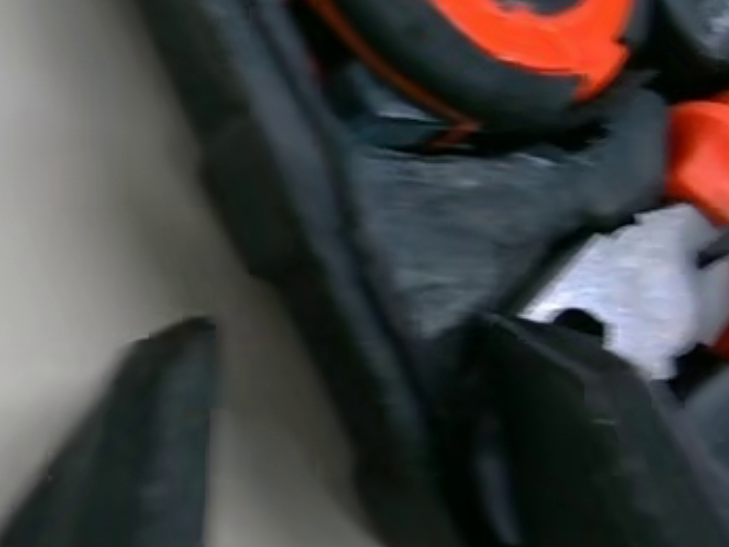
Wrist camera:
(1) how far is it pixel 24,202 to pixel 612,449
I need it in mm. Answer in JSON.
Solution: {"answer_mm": 78}
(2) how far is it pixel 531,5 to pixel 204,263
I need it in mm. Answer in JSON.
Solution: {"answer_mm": 54}
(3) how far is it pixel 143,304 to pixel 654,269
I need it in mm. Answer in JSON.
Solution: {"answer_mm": 70}
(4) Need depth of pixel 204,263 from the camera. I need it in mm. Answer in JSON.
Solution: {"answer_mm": 112}
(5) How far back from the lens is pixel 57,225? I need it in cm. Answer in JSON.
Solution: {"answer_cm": 10.5}
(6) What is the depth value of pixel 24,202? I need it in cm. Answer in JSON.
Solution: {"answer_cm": 10.4}
